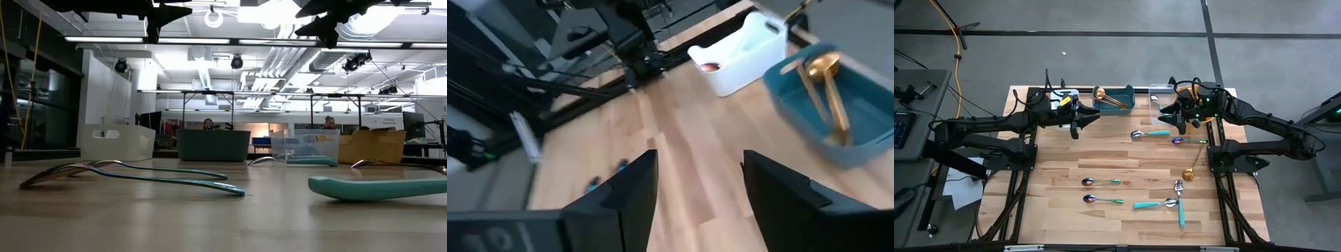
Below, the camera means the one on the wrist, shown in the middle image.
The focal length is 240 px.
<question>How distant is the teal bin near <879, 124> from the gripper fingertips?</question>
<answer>0.396 meters</answer>
